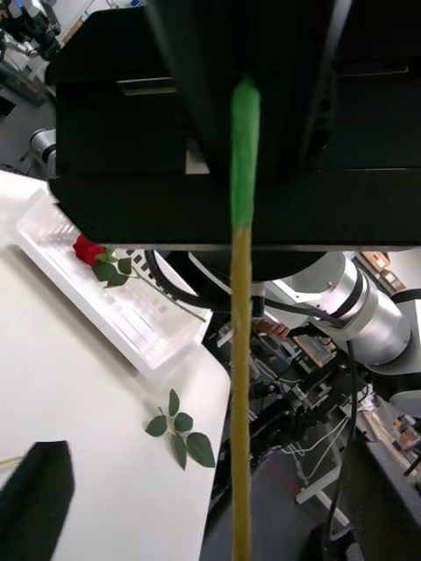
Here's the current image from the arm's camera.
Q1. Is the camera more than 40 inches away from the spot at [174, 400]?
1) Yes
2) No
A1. 2

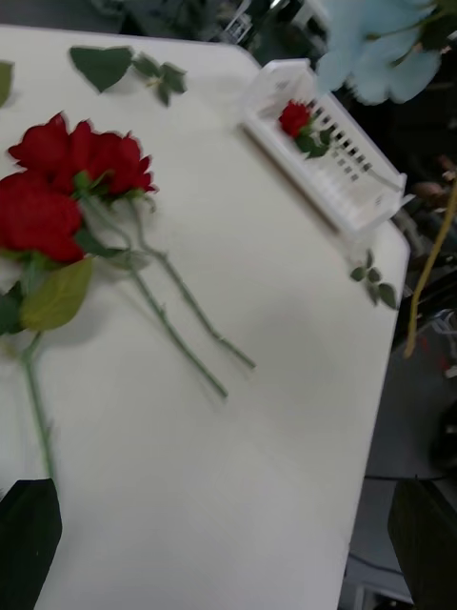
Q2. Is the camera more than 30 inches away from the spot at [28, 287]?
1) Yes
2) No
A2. 2

